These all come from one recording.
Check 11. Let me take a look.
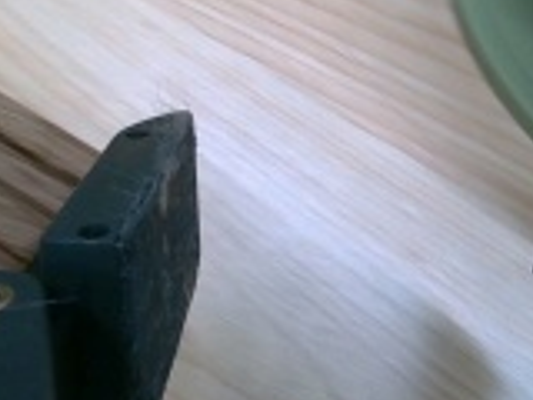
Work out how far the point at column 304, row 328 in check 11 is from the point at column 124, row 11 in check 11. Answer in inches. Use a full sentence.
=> distance from the point at column 304, row 328 in check 11 to the point at column 124, row 11 in check 11 is roughly 3.1 inches
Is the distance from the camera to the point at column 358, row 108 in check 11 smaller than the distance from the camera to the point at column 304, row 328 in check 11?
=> no
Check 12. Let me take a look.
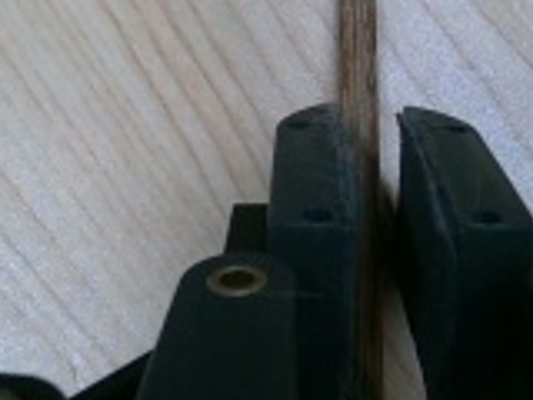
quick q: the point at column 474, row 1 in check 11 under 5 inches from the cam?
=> no
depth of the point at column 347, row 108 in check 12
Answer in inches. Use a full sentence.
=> The z-distance from the camera to the point at column 347, row 108 in check 12 is 4.4 inches.
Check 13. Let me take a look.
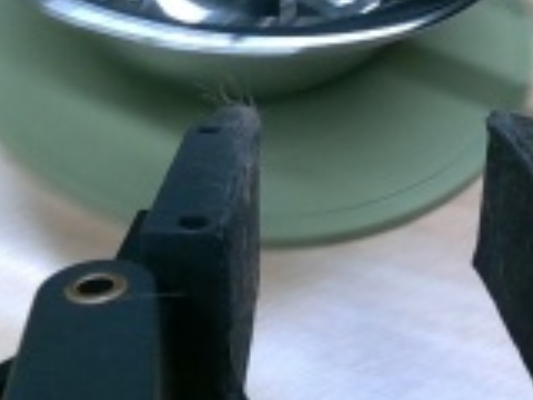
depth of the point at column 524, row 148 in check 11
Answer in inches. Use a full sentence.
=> The z-distance from the camera to the point at column 524, row 148 in check 11 is 5.6 inches.
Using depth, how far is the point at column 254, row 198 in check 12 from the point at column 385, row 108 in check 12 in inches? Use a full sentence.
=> The segment joining the point at column 254, row 198 in check 12 and the point at column 385, row 108 in check 12 has a length of 1.0 inches.
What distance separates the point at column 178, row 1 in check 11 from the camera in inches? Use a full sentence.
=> From the look of it, the point at column 178, row 1 in check 11 is 6.1 inches from the camera.
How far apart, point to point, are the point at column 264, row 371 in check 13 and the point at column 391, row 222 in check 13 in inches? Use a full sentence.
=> distance from the point at column 264, row 371 in check 13 to the point at column 391, row 222 in check 13 is roughly 1.8 inches
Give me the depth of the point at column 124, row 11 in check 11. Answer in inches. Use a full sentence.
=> In camera coordinates, the point at column 124, row 11 in check 11 has a depth of 6.0 inches.
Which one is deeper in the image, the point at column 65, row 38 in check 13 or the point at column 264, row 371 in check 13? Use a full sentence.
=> Of the two, the point at column 264, row 371 in check 13 and the point at column 65, row 38 in check 13, the farther is the point at column 65, row 38 in check 13.
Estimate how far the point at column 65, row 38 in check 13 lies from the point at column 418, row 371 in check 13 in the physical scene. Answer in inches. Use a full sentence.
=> The direct distance between the point at column 418, row 371 in check 13 and the point at column 65, row 38 in check 13 works out to 4.7 inches.
